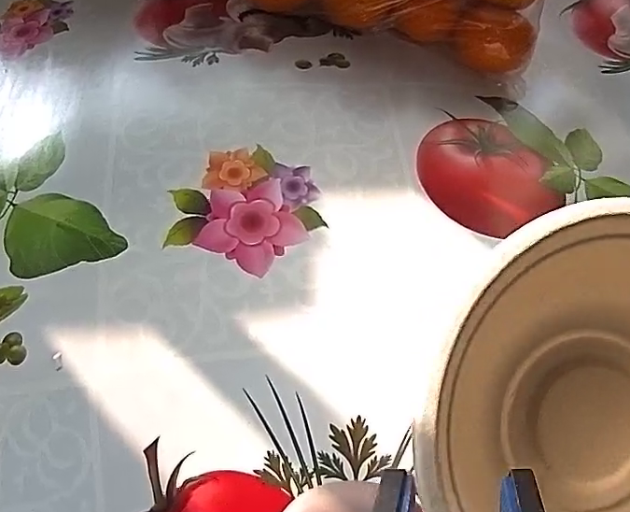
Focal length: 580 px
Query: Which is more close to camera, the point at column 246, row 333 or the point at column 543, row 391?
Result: point at column 543, row 391
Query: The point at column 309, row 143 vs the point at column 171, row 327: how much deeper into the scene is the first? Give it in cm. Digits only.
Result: 4.7
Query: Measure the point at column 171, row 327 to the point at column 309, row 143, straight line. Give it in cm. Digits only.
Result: 9.5
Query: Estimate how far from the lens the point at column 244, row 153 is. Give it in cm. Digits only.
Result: 23.0
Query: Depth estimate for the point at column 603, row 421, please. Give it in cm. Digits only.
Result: 16.2
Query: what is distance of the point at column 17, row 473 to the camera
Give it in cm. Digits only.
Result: 15.9
